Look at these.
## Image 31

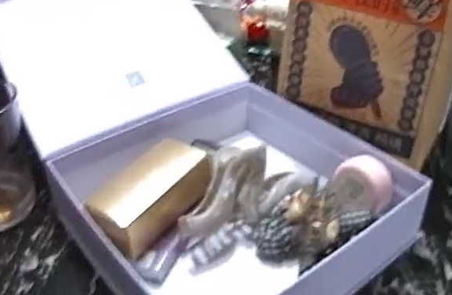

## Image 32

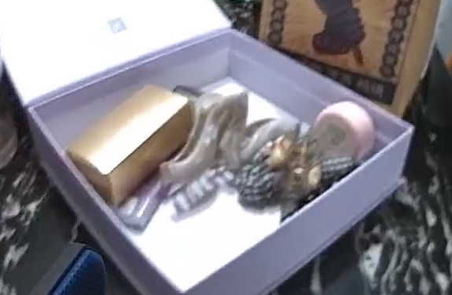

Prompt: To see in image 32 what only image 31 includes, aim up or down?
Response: Up.

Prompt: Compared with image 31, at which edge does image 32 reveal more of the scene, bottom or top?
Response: Bottom.

